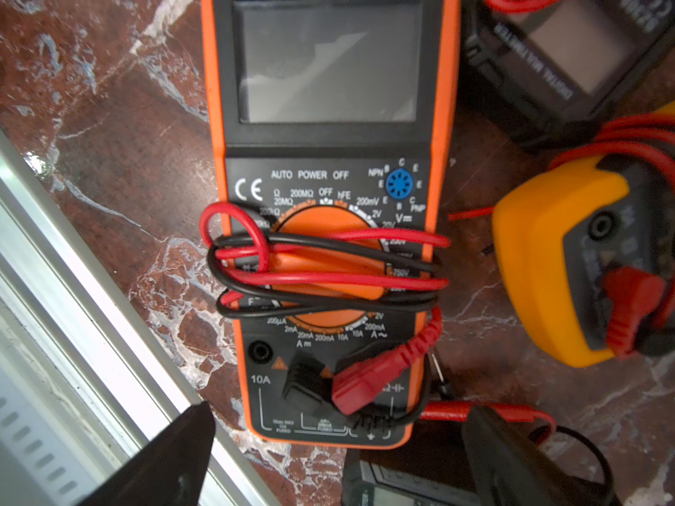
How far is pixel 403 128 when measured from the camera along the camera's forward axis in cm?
8.9

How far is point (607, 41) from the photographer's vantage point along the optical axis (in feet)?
0.305

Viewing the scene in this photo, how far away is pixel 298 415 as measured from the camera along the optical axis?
118mm

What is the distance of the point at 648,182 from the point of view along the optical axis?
0.269 ft

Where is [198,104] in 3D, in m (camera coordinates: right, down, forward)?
(-0.066, -0.066, 0.136)

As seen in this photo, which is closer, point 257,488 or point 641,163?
point 641,163

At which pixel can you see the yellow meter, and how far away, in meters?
(555, 271), 0.090 meters

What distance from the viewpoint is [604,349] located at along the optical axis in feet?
0.328

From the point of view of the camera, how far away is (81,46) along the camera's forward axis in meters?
0.136

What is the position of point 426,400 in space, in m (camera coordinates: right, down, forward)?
(0.035, 0.054, 0.112)

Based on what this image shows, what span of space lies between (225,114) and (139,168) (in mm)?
83

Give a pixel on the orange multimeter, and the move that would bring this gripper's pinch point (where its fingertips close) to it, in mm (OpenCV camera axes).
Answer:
(327, 131), offset (-4, -87, -4)

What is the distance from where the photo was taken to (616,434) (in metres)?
0.148

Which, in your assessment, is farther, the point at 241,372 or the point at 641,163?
the point at 241,372

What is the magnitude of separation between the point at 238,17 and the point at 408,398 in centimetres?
13.5

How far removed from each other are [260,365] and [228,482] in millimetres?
113

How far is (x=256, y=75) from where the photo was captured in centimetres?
8.9

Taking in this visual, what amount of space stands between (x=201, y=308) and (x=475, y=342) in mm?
146
